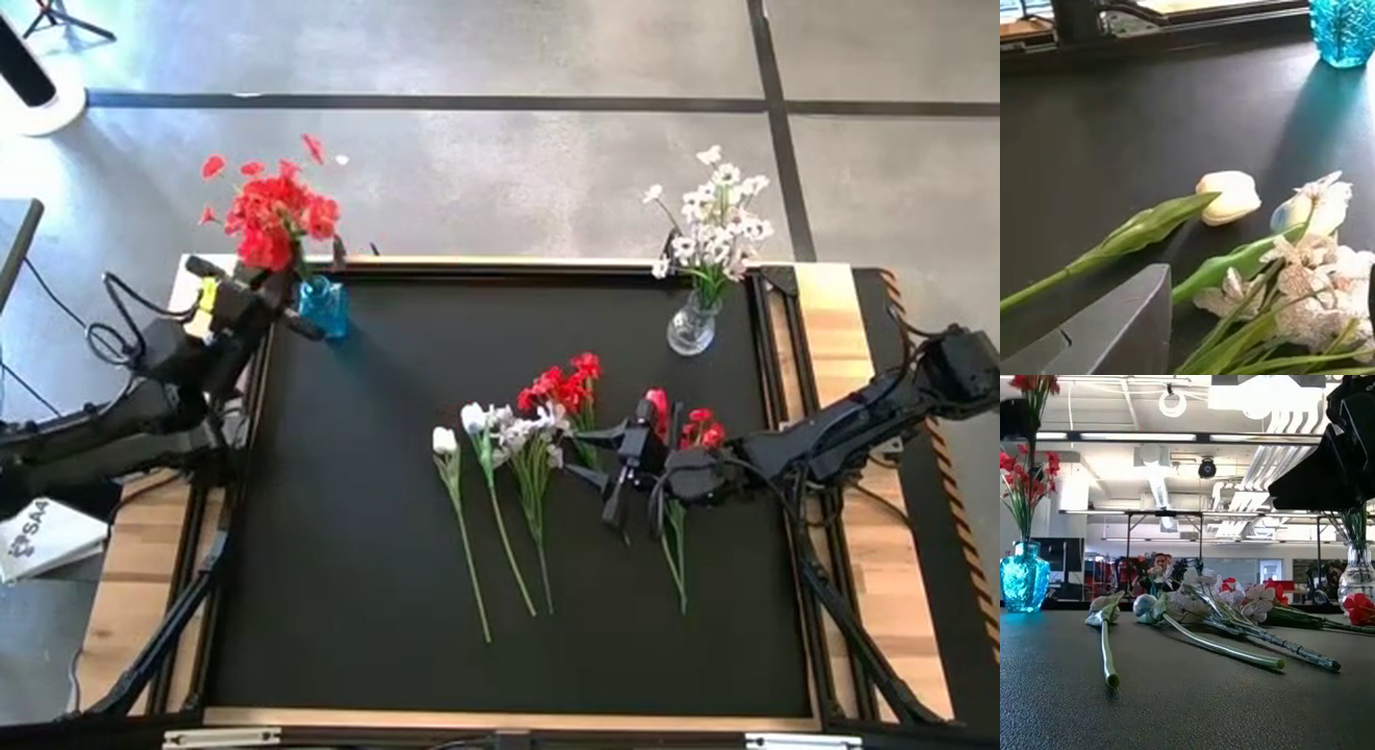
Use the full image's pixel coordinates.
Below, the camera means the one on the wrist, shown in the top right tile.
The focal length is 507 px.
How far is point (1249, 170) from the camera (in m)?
0.388
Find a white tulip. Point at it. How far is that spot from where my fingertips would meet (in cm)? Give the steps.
Where the fingertips would meet: at (1280, 284), depth ≈ 10.9 cm
White tulip: at (1229, 198), depth ≈ 32.2 cm
Ahead = object depth − fingertip depth = 32.2 − 10.9 = 21.3 cm
Right of the fingertips ≈ -1.2 cm
Down from the fingertips ≈ -1.8 cm
Straight-line distance = √(ahead² + right² + down²) = √(21.3² + (-1.2)² + (-1.8)²) = 21.4 cm
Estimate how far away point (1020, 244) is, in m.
0.323
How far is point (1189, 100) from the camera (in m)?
0.486
